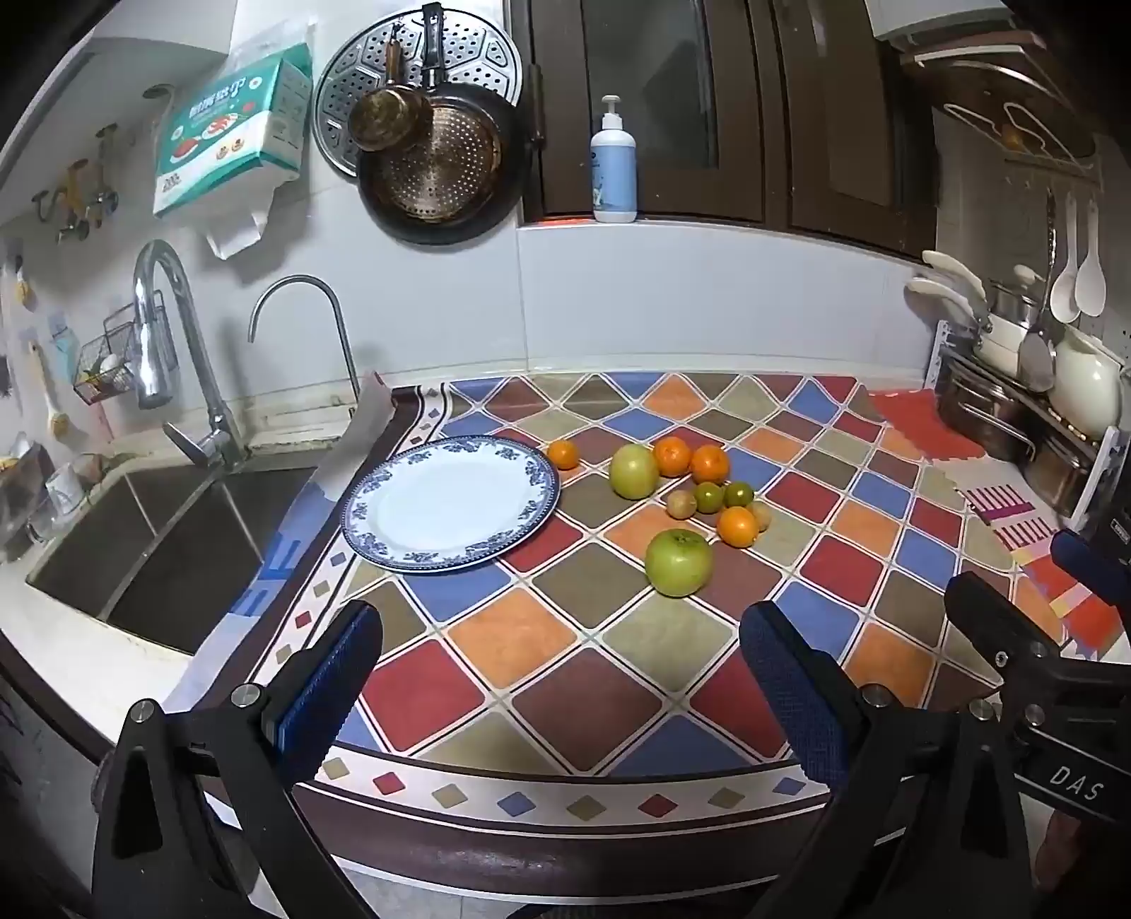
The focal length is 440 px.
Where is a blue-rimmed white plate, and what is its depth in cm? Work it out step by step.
Position in the image: (453, 502)
Edge pixels: (344, 534), (557, 475)
Apparent size = √((557 − 344)² + (534 − 475)²) = 221 px
Physical size ≈ 21.7 cm
Depth = focal length × physical size / apparent size = 440 × 21.7 / 221 = 43.2 cm
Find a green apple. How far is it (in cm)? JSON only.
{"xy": [679, 563], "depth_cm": 29.3}
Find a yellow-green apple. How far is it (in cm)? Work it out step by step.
Position in the image: (635, 471)
Edge pixels: (624, 446), (640, 499)
Apparent size = √((640 − 624)² + (499 − 446)²) = 55 px
Physical size ≈ 5.3 cm
Depth = focal length × physical size / apparent size = 440 × 5.3 / 55 = 42.4 cm
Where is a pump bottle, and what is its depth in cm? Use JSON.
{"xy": [613, 163], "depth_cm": 45.0}
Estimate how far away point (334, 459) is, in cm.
47.3
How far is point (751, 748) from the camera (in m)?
0.203
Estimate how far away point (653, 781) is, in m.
0.195
